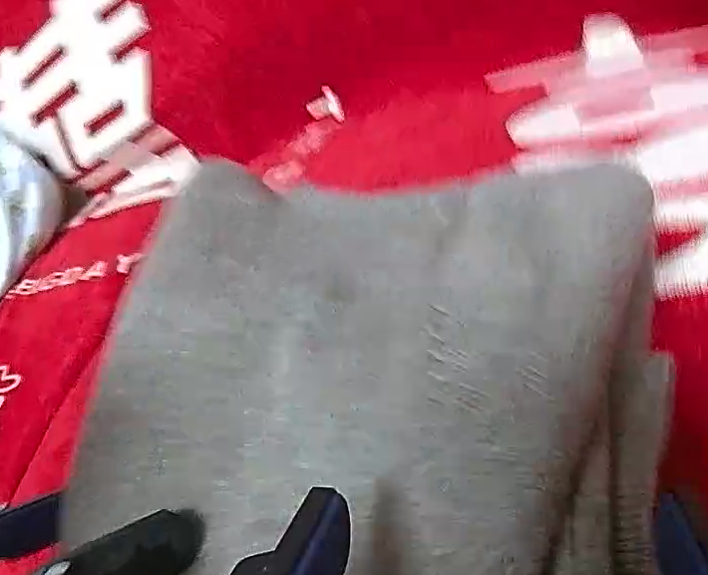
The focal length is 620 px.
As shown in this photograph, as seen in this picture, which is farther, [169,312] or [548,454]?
[169,312]

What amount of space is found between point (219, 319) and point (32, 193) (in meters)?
0.580

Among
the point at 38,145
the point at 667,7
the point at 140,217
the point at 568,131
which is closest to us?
the point at 568,131

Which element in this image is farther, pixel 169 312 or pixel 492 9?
pixel 492 9

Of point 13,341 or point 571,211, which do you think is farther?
point 13,341

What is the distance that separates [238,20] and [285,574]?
505mm

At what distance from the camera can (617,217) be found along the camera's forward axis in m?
0.171

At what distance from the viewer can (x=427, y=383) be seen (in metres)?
0.158

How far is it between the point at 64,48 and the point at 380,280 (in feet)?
2.082

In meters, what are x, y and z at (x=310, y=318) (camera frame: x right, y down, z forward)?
(-0.014, 0.010, 0.203)

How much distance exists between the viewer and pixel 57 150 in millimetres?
705

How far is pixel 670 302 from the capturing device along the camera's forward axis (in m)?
0.191

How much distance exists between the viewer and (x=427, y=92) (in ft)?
1.549

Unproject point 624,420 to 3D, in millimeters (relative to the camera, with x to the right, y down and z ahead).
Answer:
(66, 32, 137)

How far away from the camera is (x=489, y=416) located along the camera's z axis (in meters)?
0.141

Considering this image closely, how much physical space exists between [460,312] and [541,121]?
0.215 m

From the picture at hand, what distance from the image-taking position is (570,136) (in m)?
0.310

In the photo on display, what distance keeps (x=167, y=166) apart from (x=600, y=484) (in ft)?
2.093

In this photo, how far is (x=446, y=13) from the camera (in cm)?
42.7

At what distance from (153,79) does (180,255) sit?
16.73 inches

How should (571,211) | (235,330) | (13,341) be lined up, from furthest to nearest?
(13,341), (235,330), (571,211)

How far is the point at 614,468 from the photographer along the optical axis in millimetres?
130

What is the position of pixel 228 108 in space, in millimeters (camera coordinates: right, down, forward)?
(-126, -172, 570)
